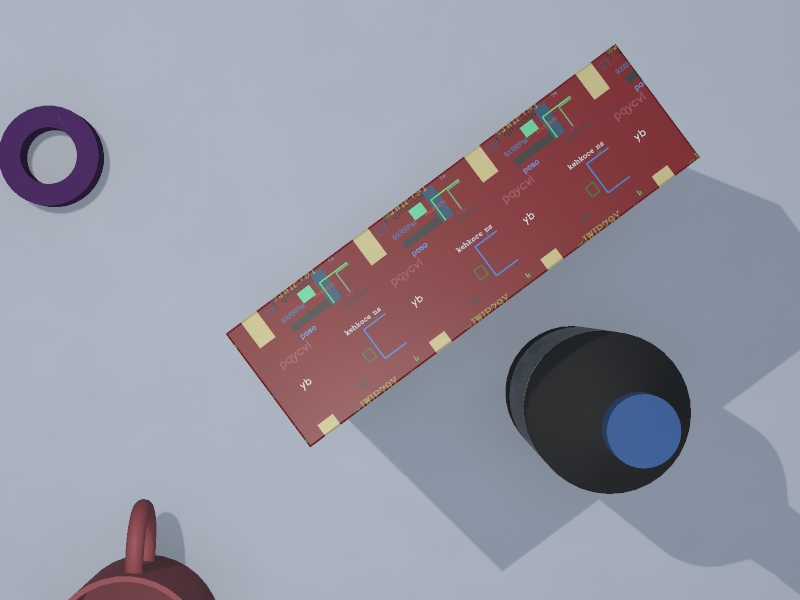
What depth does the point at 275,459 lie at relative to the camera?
1.012 meters

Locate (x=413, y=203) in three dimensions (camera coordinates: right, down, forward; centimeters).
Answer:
(0.6, -4.0, 73.0)

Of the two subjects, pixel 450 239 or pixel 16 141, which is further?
pixel 16 141

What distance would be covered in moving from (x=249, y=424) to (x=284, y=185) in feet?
0.455

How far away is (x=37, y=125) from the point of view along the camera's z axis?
3.257 ft

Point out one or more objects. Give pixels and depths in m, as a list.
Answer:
- box [462, 245]: 0.730 m
- mug [144, 569]: 0.959 m

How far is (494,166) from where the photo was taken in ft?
2.395

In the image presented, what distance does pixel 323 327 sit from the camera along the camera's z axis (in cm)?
73.0

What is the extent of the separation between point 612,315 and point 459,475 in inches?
5.00

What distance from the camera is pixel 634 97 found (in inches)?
28.74

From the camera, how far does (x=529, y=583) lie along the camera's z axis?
1012 mm

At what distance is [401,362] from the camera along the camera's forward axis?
730 millimetres

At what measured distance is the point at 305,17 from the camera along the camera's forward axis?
1012 mm

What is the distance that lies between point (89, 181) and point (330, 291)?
0.307 meters

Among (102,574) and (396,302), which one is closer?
(396,302)

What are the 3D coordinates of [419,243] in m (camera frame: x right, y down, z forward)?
(0.008, -0.023, 0.730)

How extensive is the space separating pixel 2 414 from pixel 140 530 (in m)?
0.126
